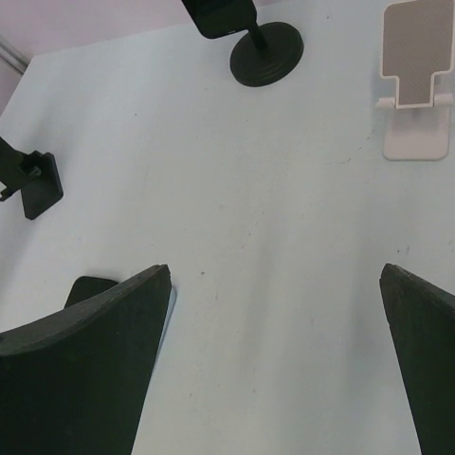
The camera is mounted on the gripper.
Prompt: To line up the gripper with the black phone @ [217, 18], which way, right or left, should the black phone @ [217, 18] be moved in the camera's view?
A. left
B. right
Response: B. right

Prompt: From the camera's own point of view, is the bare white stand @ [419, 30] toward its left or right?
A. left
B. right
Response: B. right

